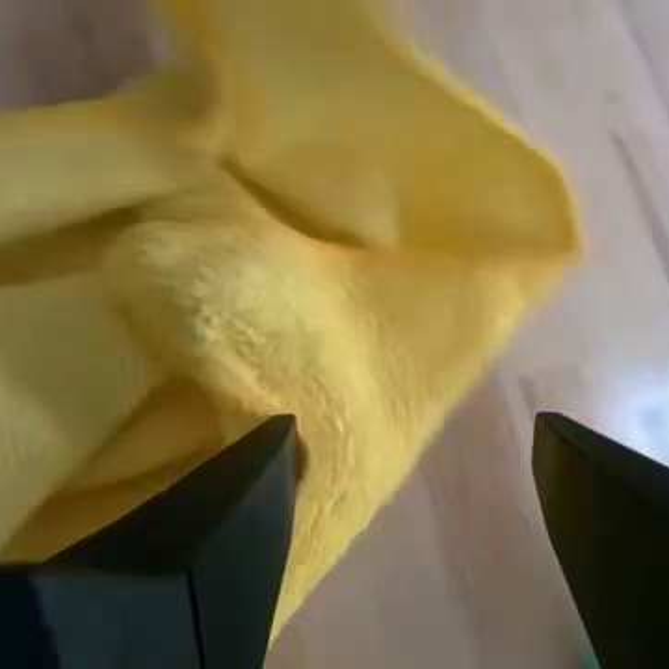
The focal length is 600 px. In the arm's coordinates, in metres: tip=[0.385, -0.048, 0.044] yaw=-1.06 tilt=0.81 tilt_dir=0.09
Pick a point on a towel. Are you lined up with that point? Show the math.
Towel: at (80, 281)
Going straight down, the gripper lands at: (362, 461)
Offset right in the image ≈ -0.064 m
Offset up in the image ≈ 0.038 m
Image right, in the arm's axes = (cos(yaw), sin(yaw)) = (cos(-1.06), sin(-1.06)) = (0.489, -0.872)
Image up, in the arm's axes = (-sin(yaw), cos(yaw)) = (0.872, 0.489)
Move = offset right × image right + offset up × image up = -0.064 × (0.489, -0.872) + 0.038 × (0.872, 0.489) = (0.002, 0.074) m
New position = tip + move = (0.385, -0.048) + (0.002, 0.074) = (0.387, 0.026) m
Distance to move = √(0.002² + 0.074²) = 0.074 m
Lined up (within 0.02 m)? 0.074 ≥ 0.02, so no
